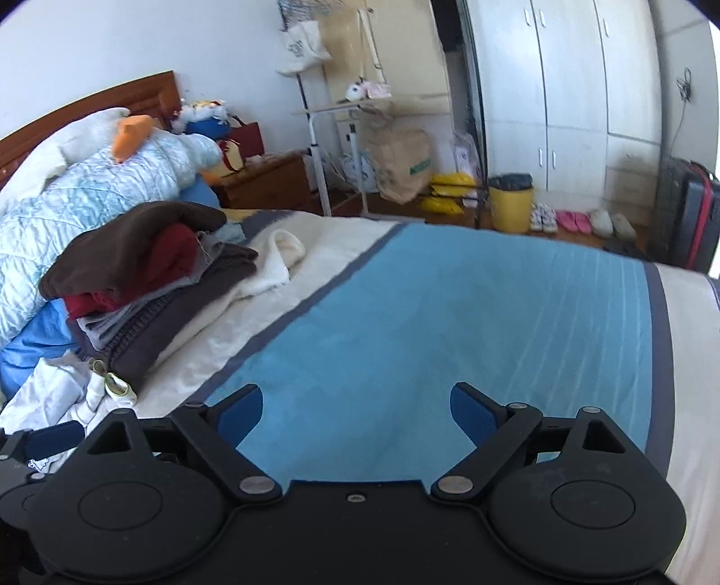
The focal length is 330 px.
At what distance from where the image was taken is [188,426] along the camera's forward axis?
7.9cm

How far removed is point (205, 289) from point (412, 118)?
174.0 centimetres

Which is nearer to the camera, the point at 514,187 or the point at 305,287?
the point at 305,287

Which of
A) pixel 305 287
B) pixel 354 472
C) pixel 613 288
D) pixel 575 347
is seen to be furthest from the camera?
pixel 305 287

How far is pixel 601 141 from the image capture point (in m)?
1.229

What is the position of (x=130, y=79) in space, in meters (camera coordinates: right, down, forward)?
(-0.890, -0.931, 0.873)

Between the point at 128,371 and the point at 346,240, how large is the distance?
1.561 feet

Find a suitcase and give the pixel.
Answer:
(688, 216)

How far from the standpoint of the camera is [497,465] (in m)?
0.063

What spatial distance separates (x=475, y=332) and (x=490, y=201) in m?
1.308

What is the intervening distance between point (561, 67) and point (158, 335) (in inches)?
75.80

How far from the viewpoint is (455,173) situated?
171.0cm

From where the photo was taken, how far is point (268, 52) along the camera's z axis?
1401 millimetres

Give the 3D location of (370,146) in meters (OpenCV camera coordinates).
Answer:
(0.082, -0.817, 1.511)

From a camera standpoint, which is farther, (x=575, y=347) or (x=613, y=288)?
(x=613, y=288)

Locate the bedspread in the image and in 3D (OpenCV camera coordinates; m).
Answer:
(450, 315), at (0.129, 0.003, 0.438)

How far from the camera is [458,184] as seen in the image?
5.531ft

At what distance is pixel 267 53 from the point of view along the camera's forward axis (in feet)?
4.567

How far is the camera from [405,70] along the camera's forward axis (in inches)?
60.99
